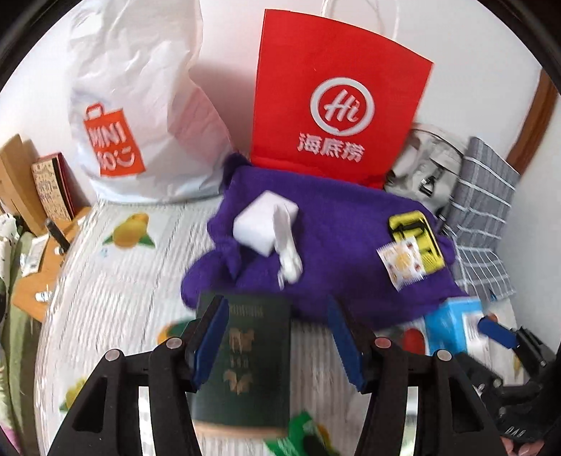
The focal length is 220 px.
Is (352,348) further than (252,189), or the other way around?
(252,189)

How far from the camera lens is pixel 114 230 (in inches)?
10.00

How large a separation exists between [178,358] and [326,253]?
24.3 centimetres

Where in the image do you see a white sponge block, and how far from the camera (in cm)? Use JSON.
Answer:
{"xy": [262, 223], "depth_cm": 25.0}

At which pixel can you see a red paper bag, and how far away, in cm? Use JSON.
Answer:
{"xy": [339, 99], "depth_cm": 24.2}

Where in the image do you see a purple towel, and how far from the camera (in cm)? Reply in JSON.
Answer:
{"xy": [328, 246], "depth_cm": 29.4}

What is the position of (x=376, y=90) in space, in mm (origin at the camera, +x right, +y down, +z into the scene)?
(124, -181, 226)

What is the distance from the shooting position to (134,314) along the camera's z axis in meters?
0.194

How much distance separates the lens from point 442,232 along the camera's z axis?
322mm

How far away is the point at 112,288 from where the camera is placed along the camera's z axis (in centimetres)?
20.5

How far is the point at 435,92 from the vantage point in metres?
0.302

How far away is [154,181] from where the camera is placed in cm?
24.4

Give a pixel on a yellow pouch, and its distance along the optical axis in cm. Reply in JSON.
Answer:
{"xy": [416, 242], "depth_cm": 29.7}

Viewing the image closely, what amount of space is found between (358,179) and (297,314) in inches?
9.39

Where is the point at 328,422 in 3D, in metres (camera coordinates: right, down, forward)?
(0.050, 0.195, 0.154)

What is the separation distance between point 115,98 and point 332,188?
0.318 meters

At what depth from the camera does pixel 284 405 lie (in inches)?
4.72

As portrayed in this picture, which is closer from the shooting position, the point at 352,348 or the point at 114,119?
the point at 352,348

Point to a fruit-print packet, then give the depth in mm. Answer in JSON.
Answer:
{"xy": [402, 262], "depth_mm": 272}

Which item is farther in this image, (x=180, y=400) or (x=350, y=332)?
(x=350, y=332)

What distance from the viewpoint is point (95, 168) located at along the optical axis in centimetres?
21.6

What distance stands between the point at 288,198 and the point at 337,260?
0.117m

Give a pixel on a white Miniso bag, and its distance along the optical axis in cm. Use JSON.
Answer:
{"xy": [138, 103], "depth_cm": 15.6}
